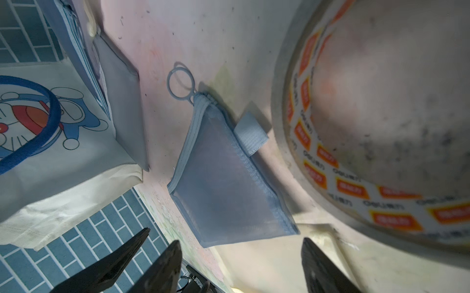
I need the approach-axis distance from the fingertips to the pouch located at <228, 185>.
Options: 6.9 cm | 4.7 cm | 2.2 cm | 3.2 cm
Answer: 6.9 cm
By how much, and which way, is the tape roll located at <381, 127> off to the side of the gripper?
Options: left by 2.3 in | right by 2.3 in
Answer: right by 2.3 in
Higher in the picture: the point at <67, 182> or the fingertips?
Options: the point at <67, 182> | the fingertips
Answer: the point at <67, 182>
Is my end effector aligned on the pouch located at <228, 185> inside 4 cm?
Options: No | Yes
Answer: Yes
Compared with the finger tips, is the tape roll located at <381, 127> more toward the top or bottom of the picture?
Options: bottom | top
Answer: top
